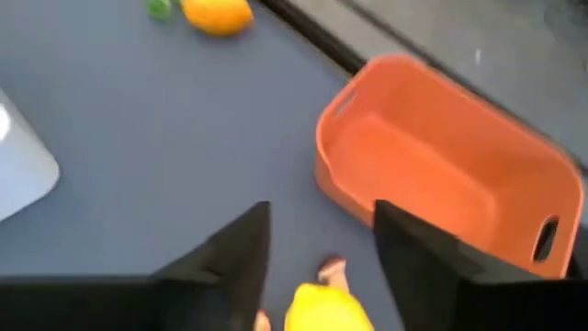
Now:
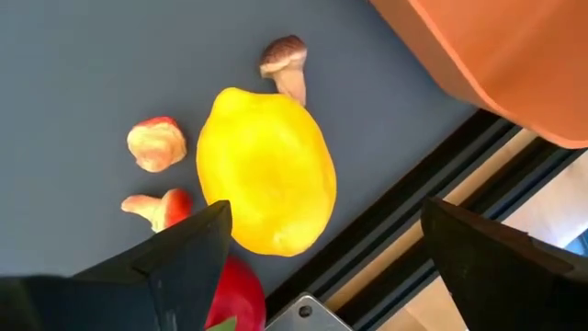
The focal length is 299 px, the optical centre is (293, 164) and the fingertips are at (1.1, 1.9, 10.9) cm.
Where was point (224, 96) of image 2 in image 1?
[303, 287]
